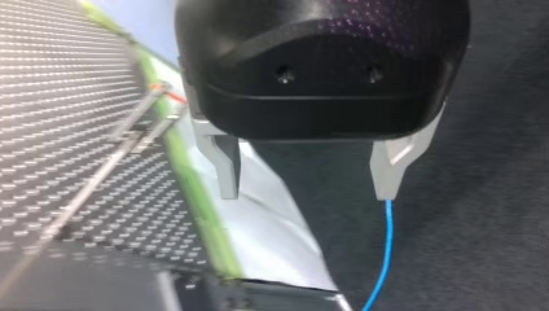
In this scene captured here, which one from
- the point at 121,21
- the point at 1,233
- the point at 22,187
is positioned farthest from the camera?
the point at 121,21

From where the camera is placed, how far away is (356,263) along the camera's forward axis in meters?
0.747

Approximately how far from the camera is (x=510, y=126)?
65.9 cm

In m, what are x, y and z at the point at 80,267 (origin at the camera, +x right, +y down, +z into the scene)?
(-0.168, 0.085, 0.335)

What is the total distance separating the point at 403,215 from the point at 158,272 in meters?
0.481

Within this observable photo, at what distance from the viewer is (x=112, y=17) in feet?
2.878

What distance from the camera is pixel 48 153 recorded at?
1.339 feet

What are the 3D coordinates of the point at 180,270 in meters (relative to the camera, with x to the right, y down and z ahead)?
(-0.107, 0.111, 0.427)

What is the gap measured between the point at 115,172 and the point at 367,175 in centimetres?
53.4

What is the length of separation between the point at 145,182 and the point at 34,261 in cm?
20.5

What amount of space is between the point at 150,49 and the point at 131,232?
0.647 metres

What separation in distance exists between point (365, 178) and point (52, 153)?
60.2 centimetres

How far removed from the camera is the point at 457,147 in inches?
27.75

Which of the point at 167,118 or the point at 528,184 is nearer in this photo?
the point at 167,118

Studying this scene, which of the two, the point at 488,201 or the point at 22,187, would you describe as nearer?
the point at 22,187

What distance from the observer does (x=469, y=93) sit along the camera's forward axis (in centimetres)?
72.3

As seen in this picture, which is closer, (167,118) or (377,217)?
(167,118)

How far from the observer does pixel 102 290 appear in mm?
334

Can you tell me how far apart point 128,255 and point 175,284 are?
0.179 ft

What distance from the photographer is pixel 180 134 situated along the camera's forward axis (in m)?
0.699

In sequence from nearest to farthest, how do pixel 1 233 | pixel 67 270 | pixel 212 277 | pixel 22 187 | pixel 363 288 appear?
1. pixel 1 233
2. pixel 67 270
3. pixel 22 187
4. pixel 212 277
5. pixel 363 288

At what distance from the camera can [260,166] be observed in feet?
3.162

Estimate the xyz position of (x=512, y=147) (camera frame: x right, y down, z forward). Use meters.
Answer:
(0.384, -0.034, 0.650)
